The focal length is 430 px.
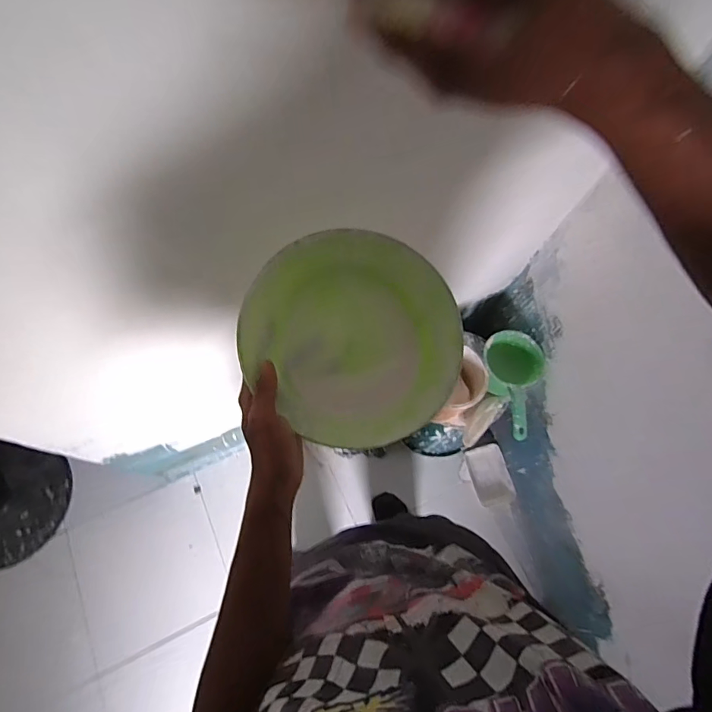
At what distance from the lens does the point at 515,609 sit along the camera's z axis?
12.42 inches

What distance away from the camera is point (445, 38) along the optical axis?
6.48 inches

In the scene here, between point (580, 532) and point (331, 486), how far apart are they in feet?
2.299

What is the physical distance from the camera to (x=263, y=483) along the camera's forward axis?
390 millimetres

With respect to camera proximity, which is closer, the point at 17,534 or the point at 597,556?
the point at 597,556

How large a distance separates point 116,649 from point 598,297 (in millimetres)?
1596

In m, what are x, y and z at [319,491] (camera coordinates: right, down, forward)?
(-0.118, 0.433, 1.408)

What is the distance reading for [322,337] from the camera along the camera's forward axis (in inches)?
17.66

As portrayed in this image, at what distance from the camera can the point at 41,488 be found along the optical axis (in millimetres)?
1349

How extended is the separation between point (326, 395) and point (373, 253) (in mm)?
155

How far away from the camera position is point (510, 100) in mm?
204

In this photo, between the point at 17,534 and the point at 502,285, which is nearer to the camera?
the point at 502,285

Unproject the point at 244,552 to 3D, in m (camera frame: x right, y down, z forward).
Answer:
(-0.100, 0.173, 0.386)

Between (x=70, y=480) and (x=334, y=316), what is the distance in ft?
4.435

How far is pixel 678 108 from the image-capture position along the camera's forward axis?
20.2cm

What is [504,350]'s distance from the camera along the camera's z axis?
3.696 ft

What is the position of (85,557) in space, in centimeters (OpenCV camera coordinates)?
(-84.1, 62.2, 134.0)

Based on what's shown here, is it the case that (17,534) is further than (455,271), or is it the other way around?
(17,534)

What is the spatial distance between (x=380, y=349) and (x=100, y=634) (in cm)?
141.8

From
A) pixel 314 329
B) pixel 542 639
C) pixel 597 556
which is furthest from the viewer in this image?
pixel 597 556

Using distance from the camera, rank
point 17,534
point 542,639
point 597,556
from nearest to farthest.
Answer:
1. point 542,639
2. point 597,556
3. point 17,534

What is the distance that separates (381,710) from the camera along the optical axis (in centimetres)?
24.8

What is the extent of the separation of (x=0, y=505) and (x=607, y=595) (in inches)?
66.99
